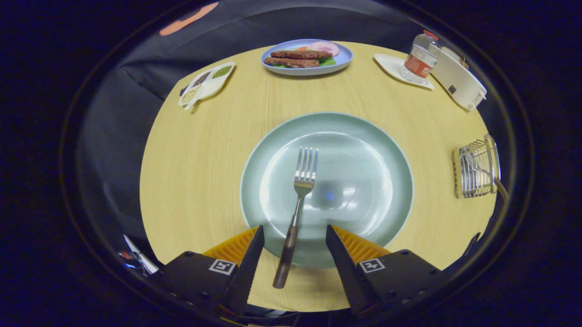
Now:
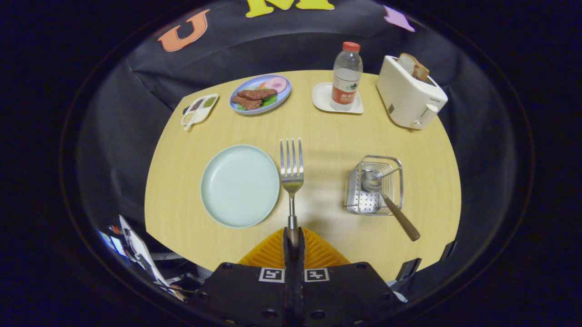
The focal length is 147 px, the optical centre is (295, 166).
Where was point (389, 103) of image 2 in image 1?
[449, 84]
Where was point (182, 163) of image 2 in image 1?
[186, 161]
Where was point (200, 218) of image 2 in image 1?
hidden
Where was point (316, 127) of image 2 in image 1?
[403, 98]
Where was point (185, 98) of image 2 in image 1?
[181, 80]
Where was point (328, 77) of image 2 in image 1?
[378, 50]
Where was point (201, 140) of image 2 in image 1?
[218, 118]
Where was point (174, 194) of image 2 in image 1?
[183, 215]
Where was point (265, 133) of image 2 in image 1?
[342, 100]
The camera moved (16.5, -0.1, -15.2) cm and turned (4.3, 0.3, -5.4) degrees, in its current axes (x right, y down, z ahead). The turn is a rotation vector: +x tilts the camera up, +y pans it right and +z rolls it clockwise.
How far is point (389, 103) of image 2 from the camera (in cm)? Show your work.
Same point in image 1: (449, 84)
Lens distortion: too large to triangulate
Estimated depth ≈ 30.5 cm
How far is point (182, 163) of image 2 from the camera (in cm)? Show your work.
Same point in image 1: (186, 161)
Lens distortion: too large to triangulate
Estimated depth ≈ 37.8 cm
